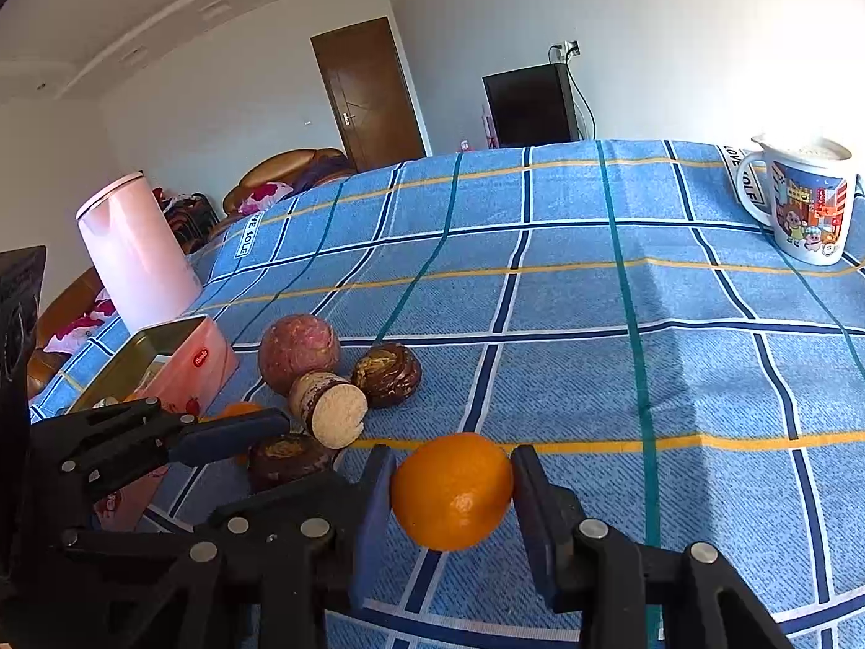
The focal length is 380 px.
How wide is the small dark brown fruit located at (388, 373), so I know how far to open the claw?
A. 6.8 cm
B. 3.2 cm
B. 3.2 cm
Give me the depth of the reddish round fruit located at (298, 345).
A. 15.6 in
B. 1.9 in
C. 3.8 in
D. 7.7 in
D. 7.7 in
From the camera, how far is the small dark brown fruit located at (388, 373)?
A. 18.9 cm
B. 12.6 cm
A. 18.9 cm
